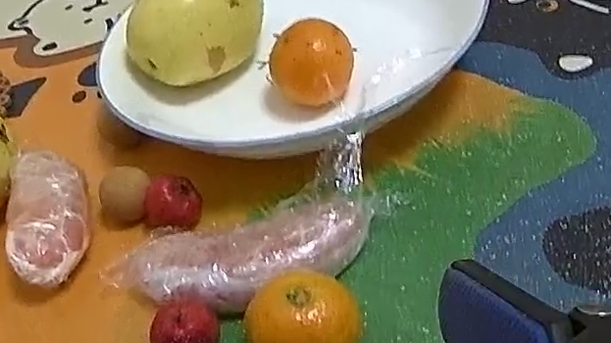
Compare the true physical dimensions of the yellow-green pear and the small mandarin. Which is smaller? small mandarin
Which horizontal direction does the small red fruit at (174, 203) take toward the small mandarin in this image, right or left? right
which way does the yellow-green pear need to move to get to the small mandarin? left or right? right
